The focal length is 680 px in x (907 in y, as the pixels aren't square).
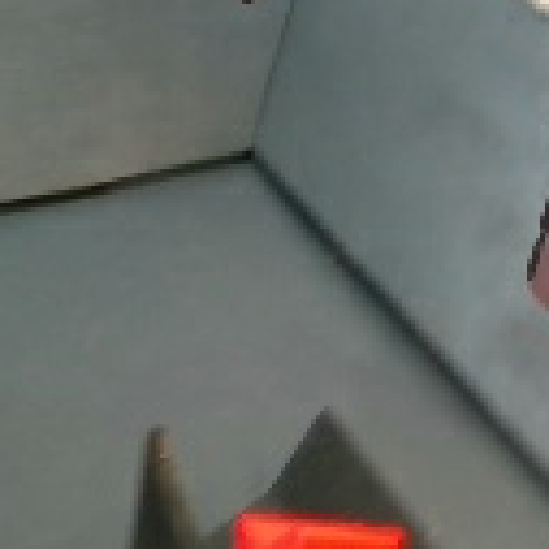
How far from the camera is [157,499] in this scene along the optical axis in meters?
0.241

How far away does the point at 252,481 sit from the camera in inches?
13.25

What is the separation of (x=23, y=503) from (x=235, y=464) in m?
0.095

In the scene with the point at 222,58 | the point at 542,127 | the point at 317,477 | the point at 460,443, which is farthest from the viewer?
the point at 222,58

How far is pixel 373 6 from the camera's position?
20.63 inches

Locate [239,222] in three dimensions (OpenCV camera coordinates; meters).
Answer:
(-0.023, -0.027, 0.476)

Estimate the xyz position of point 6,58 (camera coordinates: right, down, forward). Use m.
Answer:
(-0.157, -0.096, 0.416)

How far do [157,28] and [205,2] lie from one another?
0.045 metres

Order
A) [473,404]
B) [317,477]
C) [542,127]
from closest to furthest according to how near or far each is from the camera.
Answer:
[317,477] < [473,404] < [542,127]

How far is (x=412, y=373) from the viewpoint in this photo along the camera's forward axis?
41.8 centimetres

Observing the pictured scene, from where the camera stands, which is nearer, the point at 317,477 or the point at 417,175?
the point at 317,477

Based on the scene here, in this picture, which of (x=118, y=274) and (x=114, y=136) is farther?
(x=114, y=136)

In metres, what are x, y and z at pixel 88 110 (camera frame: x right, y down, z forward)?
(-0.118, -0.079, 0.446)

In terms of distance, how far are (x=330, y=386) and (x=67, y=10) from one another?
24.3cm

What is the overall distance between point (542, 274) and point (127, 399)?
266 millimetres

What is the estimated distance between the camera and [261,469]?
1.125 feet

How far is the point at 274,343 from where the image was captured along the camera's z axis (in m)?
0.404

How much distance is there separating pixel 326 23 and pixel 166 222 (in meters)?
0.186

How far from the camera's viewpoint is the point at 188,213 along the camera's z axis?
466mm

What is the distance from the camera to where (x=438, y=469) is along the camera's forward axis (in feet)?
1.218

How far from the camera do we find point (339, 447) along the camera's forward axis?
1.035ft

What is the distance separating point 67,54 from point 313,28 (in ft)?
0.641

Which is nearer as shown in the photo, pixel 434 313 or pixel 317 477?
pixel 317 477
